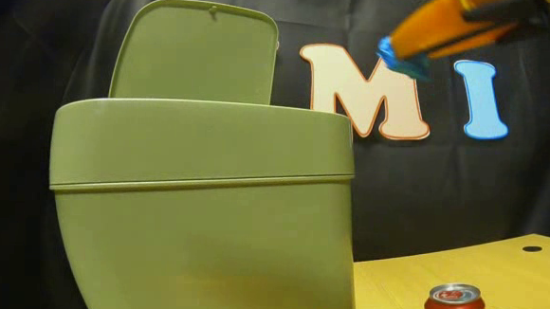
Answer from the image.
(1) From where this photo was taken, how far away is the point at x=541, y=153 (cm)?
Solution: Maybe 68.6 centimeters.
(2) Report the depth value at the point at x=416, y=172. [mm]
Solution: About 715 millimeters.
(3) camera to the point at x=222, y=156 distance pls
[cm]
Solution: Roughly 14.9 centimeters.
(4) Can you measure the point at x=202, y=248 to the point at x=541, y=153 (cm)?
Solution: About 102.3 centimeters apart.
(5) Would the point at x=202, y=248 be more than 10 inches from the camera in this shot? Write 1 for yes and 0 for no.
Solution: 0
